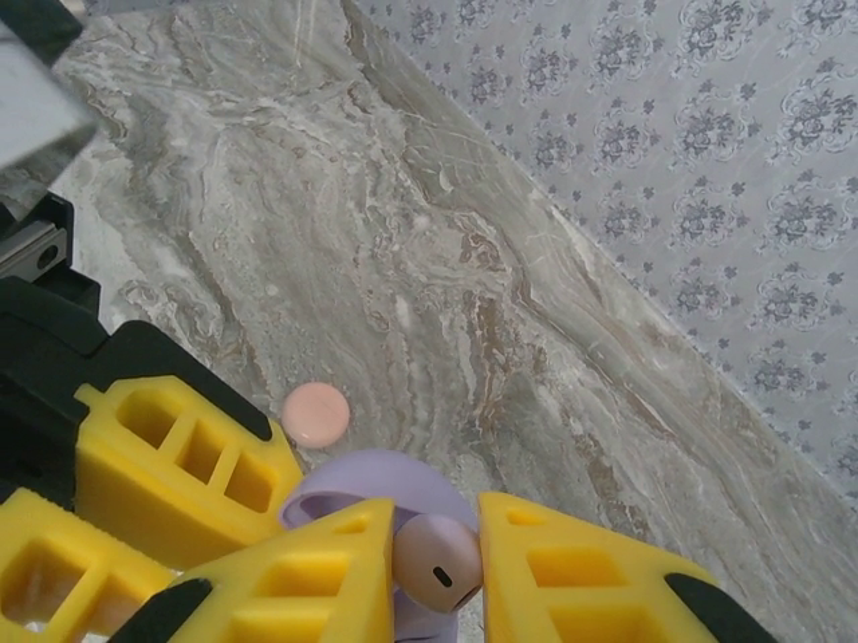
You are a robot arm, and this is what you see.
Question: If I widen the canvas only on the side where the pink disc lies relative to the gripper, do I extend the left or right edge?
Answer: left

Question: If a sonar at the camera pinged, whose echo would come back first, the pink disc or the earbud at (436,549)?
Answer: the earbud

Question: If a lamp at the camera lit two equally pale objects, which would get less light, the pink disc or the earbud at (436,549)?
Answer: the pink disc

